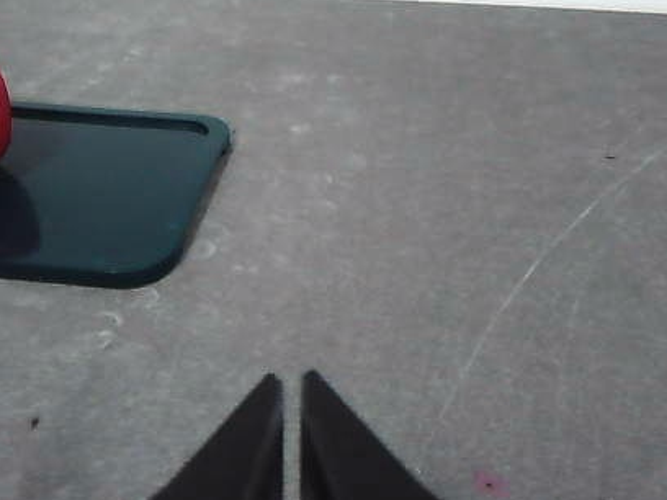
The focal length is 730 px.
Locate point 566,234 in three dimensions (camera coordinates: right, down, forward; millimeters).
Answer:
(116, -8, 377)

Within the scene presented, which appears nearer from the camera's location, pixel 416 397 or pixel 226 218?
pixel 416 397

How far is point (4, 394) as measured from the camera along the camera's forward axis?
0.27m

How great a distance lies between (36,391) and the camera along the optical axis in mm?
272

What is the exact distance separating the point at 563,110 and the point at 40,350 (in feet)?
1.20

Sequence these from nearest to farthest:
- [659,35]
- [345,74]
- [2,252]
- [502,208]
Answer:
[2,252] → [502,208] → [345,74] → [659,35]

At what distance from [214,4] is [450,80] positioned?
245 mm

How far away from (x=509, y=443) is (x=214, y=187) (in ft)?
0.68

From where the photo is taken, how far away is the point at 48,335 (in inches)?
11.67

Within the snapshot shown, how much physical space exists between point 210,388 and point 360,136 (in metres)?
0.22

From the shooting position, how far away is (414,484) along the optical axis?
87mm

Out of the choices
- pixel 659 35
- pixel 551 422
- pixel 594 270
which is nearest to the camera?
pixel 551 422

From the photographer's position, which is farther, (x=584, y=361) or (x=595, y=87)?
(x=595, y=87)

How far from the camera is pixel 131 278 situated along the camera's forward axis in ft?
1.06

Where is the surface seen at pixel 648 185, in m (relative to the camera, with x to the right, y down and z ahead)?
(0.174, -0.036, 0.422)

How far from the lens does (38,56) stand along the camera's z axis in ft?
1.74

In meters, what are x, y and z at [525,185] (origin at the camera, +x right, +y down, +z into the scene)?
(0.106, -0.036, 0.415)

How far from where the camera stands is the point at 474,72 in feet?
1.79

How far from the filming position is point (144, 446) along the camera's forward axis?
10.07 inches

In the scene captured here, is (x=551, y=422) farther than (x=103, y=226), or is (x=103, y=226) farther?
(x=103, y=226)

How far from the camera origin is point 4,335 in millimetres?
295

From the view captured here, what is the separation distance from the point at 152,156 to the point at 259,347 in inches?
6.45

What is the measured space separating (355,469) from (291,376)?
0.651ft
